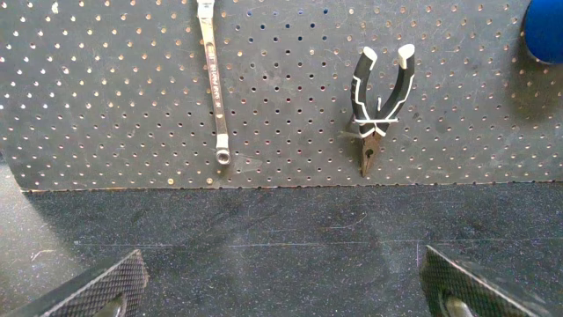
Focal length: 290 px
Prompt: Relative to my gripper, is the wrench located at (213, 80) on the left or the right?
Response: Left.

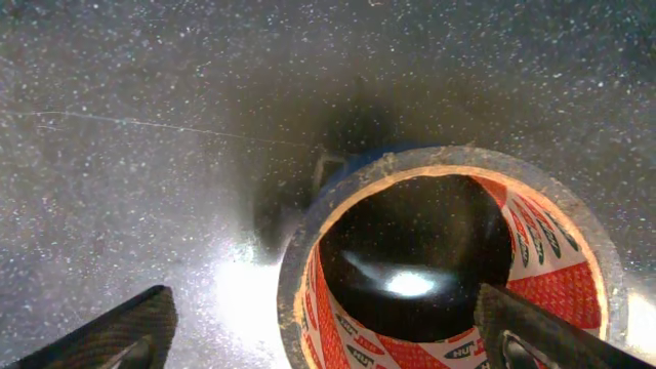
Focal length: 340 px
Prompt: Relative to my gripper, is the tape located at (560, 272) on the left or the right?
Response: Right.

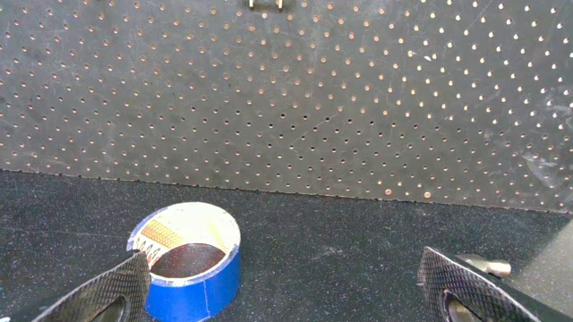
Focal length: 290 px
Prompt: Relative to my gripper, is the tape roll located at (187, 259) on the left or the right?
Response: Left.

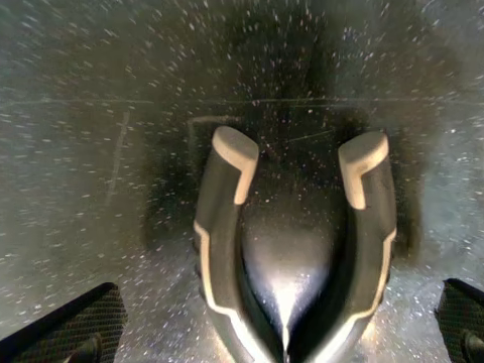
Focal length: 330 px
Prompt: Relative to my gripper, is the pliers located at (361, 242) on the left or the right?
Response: Right.

